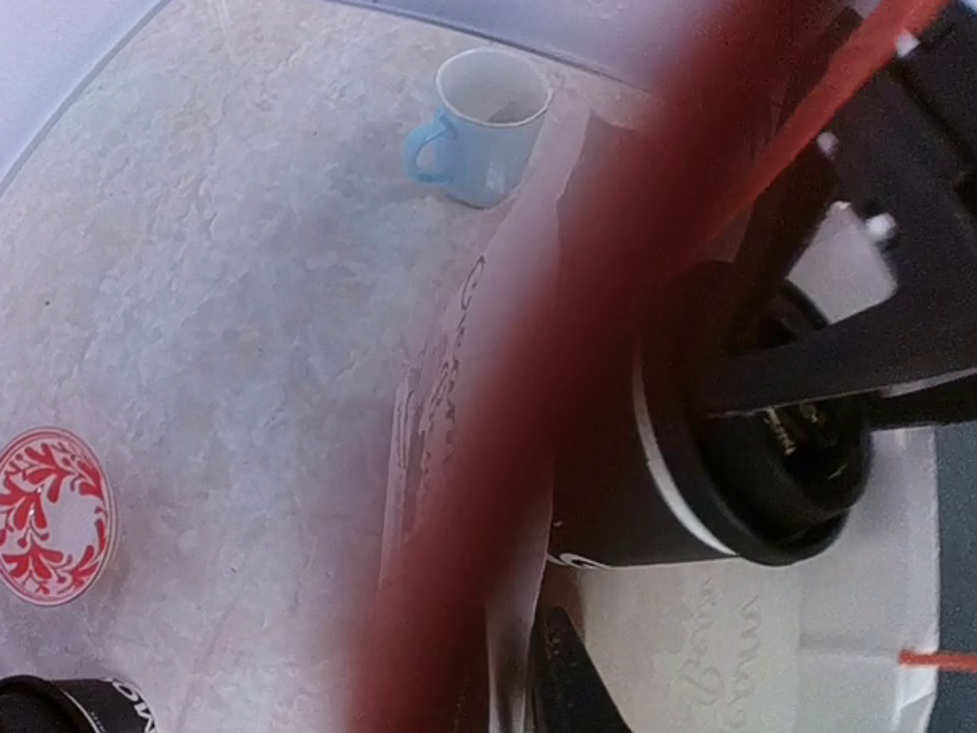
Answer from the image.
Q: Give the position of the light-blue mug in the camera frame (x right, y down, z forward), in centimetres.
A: (-1.5, -14.1, 36.3)
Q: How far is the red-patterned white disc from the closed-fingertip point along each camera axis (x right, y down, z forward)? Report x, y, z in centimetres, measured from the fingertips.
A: (-31.7, 6.1, 20.7)
